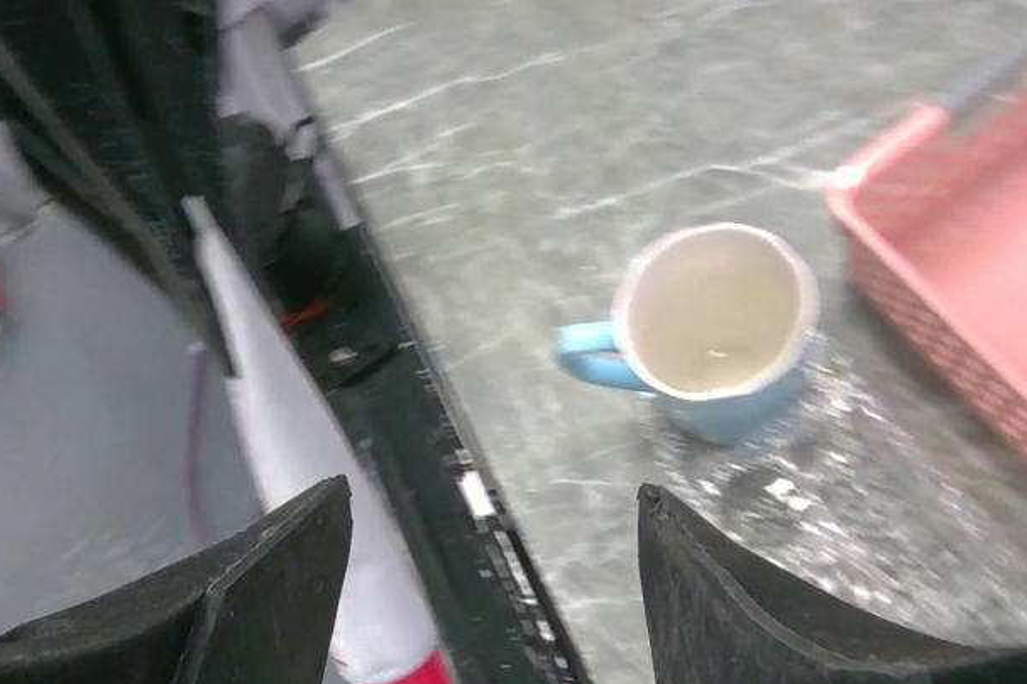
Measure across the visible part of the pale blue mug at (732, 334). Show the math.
Real size ≈ 8.6 cm
Edges: (622, 281), (802, 368)
Size in pixels = √((802 − 622)² + (368 − 281)²) = 200 px
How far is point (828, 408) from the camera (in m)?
0.397
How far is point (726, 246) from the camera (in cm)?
33.1
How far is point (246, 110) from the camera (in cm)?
62.5
